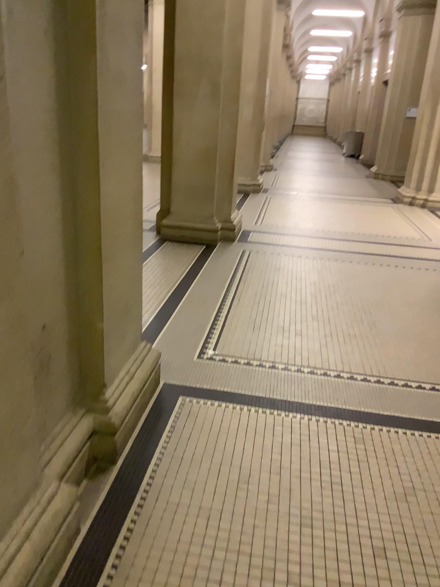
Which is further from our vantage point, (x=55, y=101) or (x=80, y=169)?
(x=80, y=169)

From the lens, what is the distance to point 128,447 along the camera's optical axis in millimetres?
2229

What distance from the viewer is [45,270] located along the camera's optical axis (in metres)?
1.66

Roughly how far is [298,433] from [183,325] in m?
1.36

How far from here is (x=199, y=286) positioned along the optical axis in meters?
4.29

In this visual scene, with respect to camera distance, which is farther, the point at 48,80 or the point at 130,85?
the point at 130,85

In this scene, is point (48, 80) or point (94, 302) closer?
point (48, 80)

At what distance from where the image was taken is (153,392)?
8.80 feet

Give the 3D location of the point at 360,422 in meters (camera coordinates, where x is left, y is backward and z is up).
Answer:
(-0.74, -2.55, -0.71)

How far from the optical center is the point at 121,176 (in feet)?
6.80

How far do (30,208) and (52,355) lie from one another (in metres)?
0.59

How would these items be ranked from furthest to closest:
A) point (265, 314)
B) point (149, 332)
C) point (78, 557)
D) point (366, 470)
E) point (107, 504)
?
1. point (265, 314)
2. point (149, 332)
3. point (366, 470)
4. point (107, 504)
5. point (78, 557)

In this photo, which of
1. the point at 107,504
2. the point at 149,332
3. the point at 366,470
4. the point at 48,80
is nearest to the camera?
the point at 48,80

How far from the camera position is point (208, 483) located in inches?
80.7

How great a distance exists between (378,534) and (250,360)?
1.40 metres

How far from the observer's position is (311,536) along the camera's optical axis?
183 cm

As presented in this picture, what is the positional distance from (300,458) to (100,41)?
1913 millimetres

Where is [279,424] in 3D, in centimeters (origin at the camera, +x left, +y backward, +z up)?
(-31, -248, -70)

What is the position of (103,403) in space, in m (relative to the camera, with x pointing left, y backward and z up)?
(0.51, -2.16, -0.52)

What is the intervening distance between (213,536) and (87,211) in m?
1.31

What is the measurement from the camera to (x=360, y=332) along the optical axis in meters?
3.61

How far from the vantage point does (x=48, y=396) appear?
5.82 ft

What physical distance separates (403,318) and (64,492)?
306 cm
